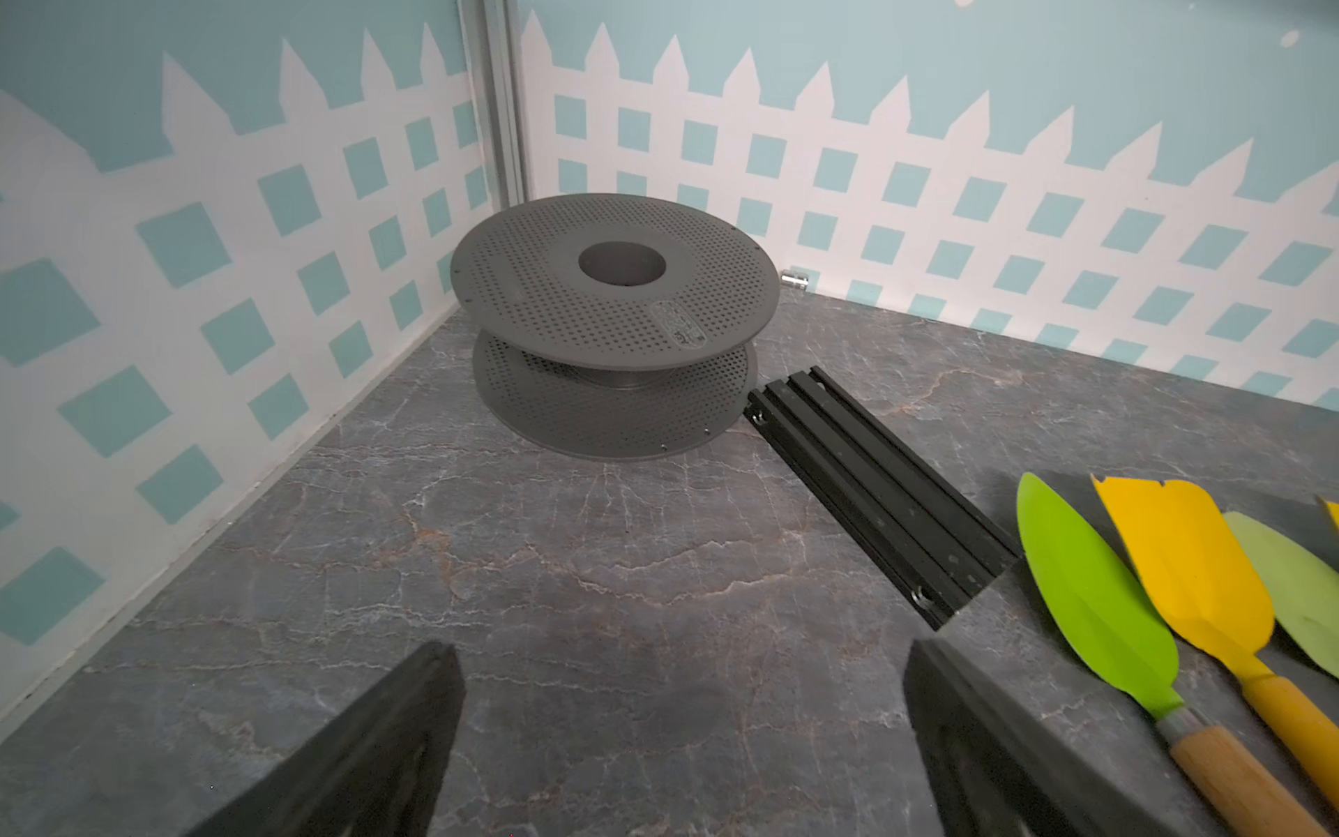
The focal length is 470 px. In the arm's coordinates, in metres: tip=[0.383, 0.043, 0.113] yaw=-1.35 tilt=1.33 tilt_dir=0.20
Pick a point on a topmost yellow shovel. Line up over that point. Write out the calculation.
Topmost yellow shovel: pixel (1197, 573)
Going straight down, the gripper lands at: (647, 800)
Offset right in the picture ≈ 0.284 m
Offset up in the picture ≈ 0.092 m
Picture right, in the arm's axes = (cos(yaw), sin(yaw)) = (cos(-1.35), sin(-1.35)) = (0.219, -0.976)
Picture up, in the arm's axes = (-sin(yaw), cos(yaw)) = (0.976, 0.219)
Move = offset right × picture right + offset up × picture up = 0.284 × (0.219, -0.976) + 0.092 × (0.976, 0.219) = (0.152, -0.257) m
Target = tip + move = (0.383, 0.043) + (0.152, -0.257) = (0.535, -0.214) m
Distance to move = √(0.152² + (-0.257)²) = 0.299 m
Already lined up (within 0.02 m)? 0.299 ≥ 0.02, so no
